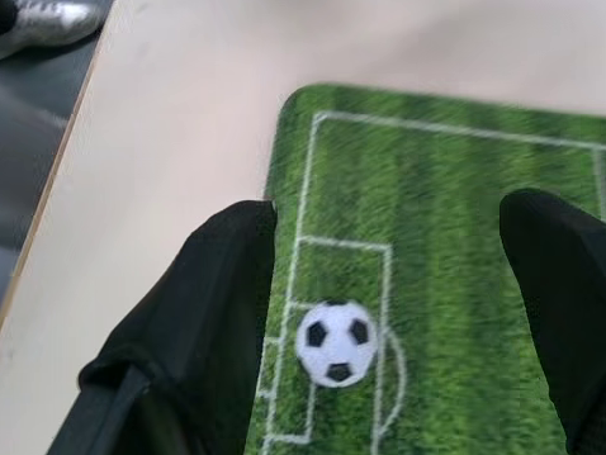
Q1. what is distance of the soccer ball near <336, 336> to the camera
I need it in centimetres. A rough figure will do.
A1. about 16 cm

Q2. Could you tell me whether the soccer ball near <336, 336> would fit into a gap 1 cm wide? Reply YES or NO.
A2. NO

